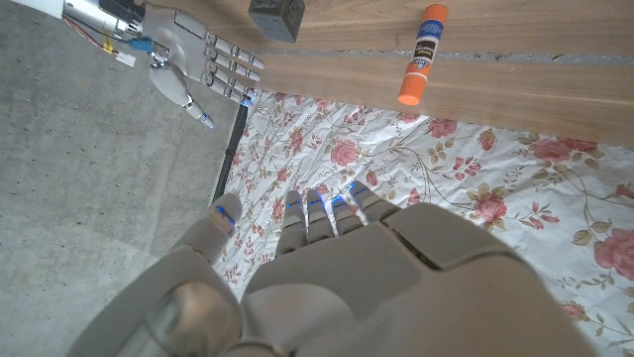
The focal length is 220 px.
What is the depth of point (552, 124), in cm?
42.7
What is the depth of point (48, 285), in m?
0.685
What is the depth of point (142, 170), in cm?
79.1
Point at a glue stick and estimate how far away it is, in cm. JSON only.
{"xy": [422, 53], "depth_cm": 26.4}
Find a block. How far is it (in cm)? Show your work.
Pixel: (275, 16)
Edges: (254, 21), (301, 21)
Size in pixels = 301 - 254 = 47 px
Physical size ≈ 7.0 cm
Depth = focal length × physical size / size in pixels = 220 × 7.0 / 47 = 32.8 cm
